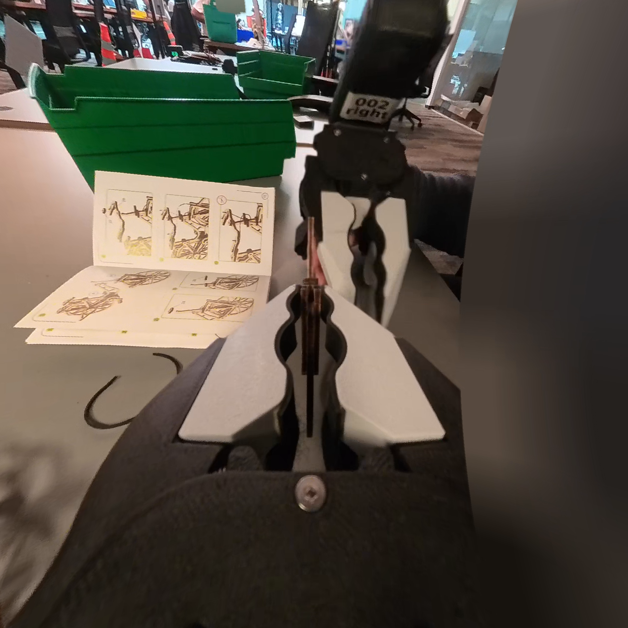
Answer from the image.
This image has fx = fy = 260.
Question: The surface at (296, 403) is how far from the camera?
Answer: I'd say 17.7 cm.

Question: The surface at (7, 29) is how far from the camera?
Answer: I'd say 251.2 cm.

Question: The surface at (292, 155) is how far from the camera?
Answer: I'd say 42.4 cm.

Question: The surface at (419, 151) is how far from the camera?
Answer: I'd say 320.3 cm.

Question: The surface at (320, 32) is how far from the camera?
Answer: I'd say 163.6 cm.

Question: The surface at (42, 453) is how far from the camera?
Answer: I'd say 14.3 cm.

